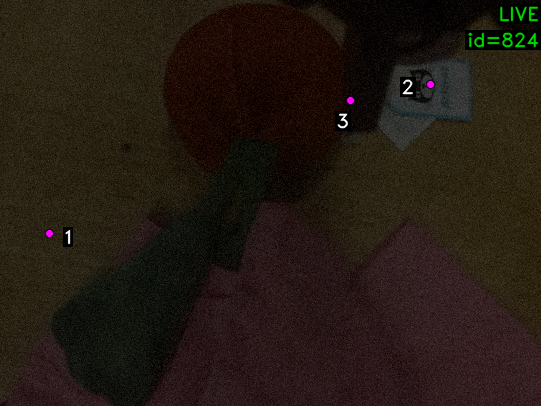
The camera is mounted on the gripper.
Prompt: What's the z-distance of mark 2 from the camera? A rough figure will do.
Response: 14 inches.

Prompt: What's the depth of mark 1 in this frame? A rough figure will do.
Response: 13 inches.

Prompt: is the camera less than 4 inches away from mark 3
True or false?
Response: False.

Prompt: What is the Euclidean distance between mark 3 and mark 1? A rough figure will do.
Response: 9 inches.

